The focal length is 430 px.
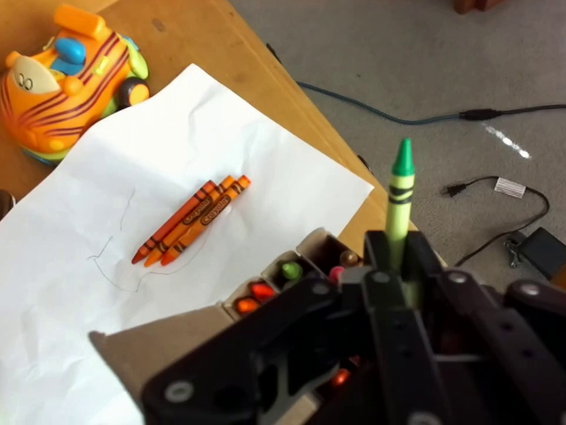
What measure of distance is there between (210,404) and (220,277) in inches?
8.77

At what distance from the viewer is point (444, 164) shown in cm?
108.8

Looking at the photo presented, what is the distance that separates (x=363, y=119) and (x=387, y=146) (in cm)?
10.6

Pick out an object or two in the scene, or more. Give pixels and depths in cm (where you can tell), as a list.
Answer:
- crayon box [175,339]
- orange toy car [69,88]: 33.0 cm
- green crayon [399,207]: 15.9 cm

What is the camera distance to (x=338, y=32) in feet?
4.27

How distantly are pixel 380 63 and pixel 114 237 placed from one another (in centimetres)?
107.8

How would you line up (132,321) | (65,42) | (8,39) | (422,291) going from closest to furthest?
(422,291), (132,321), (65,42), (8,39)

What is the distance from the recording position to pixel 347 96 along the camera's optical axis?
1.22m

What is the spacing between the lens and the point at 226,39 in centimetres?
39.0

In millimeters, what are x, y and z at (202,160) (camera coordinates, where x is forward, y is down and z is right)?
(349, -41, -63)

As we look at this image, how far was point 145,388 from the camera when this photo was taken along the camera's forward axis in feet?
0.28

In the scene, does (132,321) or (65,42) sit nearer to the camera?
(132,321)

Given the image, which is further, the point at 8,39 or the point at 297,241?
the point at 8,39

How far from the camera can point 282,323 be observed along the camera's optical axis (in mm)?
105

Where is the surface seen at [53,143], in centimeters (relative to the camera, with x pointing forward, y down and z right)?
(34.2, -5.3, -17.3)

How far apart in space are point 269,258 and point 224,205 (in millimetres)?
57

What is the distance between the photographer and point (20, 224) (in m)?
0.35

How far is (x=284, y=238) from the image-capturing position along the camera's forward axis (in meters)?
0.30
